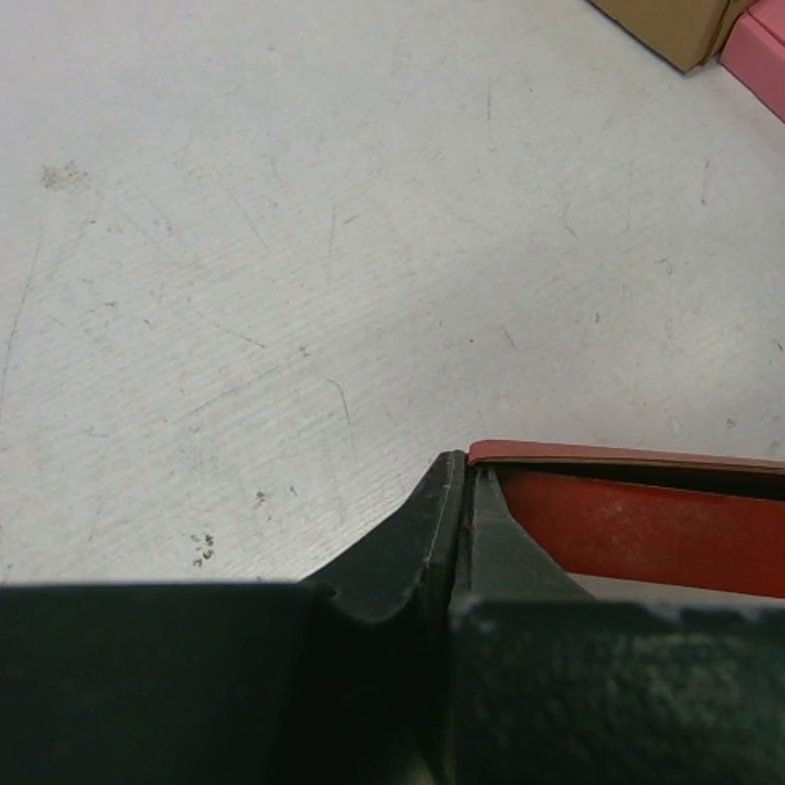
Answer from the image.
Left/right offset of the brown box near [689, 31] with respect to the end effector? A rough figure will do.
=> right by 3 in
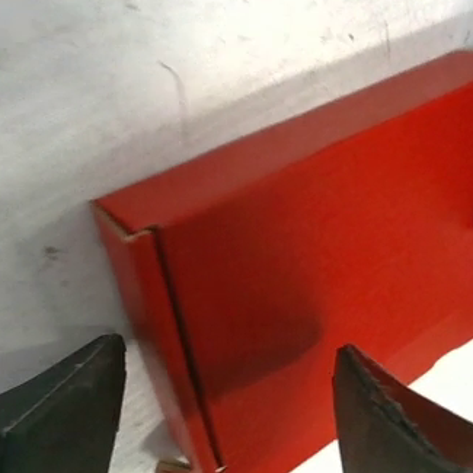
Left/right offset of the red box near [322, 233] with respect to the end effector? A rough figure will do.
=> right by 1 in
